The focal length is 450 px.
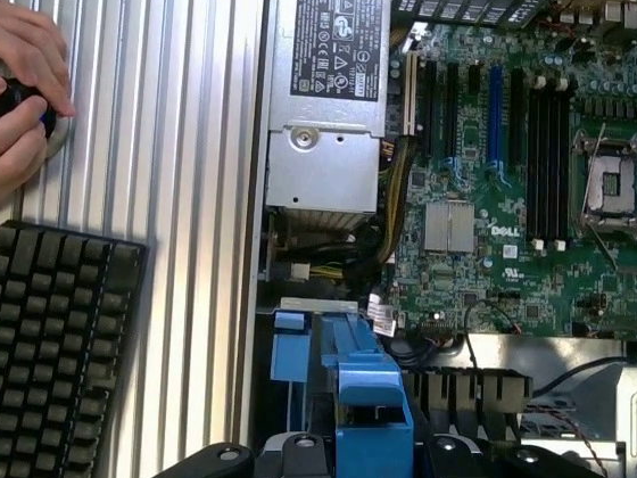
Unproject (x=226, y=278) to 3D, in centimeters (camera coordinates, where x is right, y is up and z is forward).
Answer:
(-8.3, -3.6, 41.2)

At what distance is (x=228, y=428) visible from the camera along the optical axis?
1.337 feet

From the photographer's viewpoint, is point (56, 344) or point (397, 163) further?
point (56, 344)

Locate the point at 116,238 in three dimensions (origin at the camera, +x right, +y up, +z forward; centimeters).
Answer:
(-18.2, 0.1, 40.7)

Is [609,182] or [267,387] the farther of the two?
[609,182]

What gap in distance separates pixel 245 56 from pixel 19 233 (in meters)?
0.250

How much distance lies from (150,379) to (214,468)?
340mm

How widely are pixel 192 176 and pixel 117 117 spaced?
0.089m

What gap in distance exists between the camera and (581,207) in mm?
399

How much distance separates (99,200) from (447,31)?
0.356 m

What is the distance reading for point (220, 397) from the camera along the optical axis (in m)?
0.409

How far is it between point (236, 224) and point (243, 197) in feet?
0.086

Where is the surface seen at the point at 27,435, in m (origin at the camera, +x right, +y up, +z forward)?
(-0.232, -0.157, 0.361)

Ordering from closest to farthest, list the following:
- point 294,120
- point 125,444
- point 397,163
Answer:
point 294,120 → point 397,163 → point 125,444

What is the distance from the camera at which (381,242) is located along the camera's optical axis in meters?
0.324

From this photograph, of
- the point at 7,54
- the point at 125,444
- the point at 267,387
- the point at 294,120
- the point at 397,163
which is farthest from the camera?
the point at 125,444

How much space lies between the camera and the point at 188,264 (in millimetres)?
411

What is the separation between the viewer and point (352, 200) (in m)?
0.250

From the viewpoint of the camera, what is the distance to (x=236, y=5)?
426mm

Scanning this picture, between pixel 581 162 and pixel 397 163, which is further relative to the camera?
pixel 581 162

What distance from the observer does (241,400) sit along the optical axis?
0.777 feet

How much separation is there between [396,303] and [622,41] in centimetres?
32.5

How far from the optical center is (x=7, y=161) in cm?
35.5
